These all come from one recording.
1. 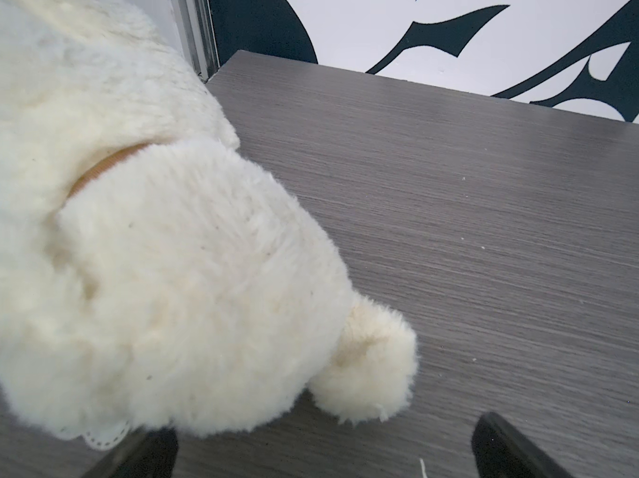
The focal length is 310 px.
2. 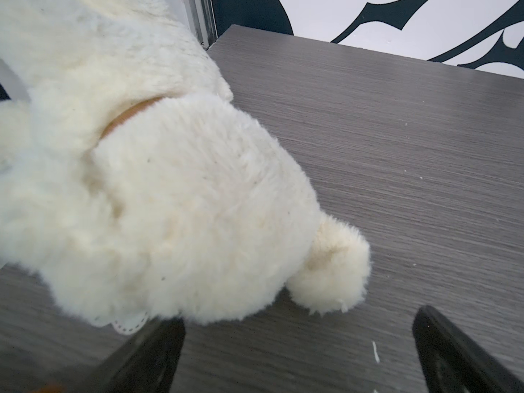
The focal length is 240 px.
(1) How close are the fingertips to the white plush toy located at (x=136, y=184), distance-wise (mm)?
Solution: 75 mm
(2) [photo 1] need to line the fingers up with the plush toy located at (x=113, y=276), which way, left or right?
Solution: Left
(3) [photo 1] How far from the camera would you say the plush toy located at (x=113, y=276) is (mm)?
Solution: 82 mm
